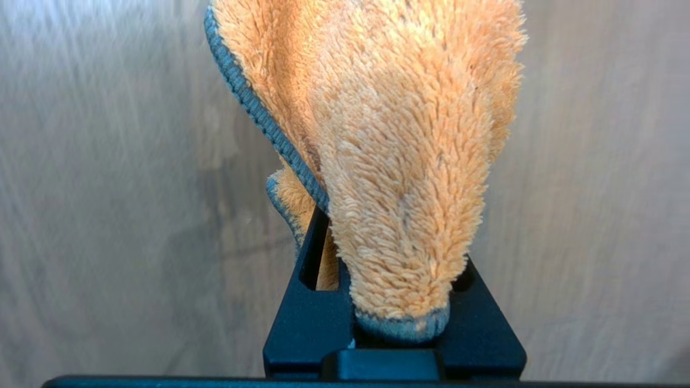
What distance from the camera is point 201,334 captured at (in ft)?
0.990

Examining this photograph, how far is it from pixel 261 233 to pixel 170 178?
82 millimetres

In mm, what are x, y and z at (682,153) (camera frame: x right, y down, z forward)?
(314, -39, 317)

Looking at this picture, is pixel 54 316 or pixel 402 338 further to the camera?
pixel 54 316

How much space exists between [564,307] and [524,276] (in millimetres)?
64

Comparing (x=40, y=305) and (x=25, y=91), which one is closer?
(x=25, y=91)

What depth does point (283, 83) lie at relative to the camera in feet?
0.257

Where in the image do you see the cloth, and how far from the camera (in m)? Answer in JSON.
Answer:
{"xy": [388, 162], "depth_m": 0.064}

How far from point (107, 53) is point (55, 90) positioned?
0.147 ft

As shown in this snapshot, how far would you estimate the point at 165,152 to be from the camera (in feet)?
0.842

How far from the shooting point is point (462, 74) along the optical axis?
2.40 inches

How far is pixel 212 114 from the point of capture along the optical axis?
25.4cm

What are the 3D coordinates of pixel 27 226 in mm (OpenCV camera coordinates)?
(-239, 24, 256)

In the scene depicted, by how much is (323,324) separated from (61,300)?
31.1 cm

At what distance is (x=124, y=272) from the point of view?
10.91 inches

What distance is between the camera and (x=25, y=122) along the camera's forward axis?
0.778ft

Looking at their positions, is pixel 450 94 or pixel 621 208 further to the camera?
pixel 621 208

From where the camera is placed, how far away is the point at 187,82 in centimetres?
24.6
